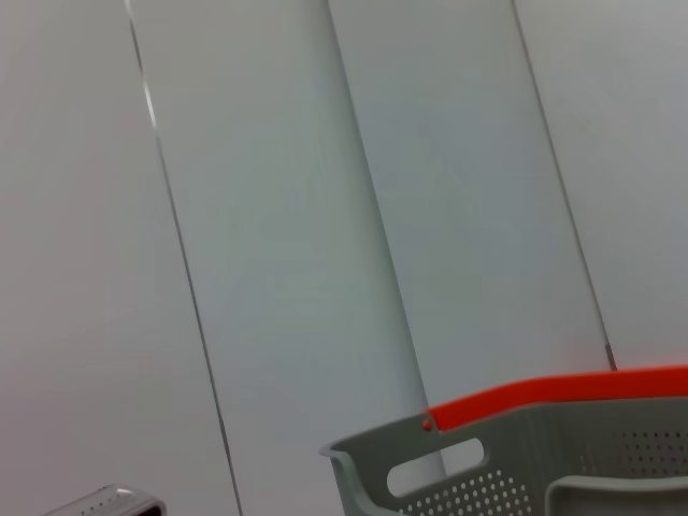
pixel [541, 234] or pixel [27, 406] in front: pixel [541, 234]
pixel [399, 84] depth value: 32 in
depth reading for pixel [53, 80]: 34 in
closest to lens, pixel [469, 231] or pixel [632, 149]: pixel [632, 149]
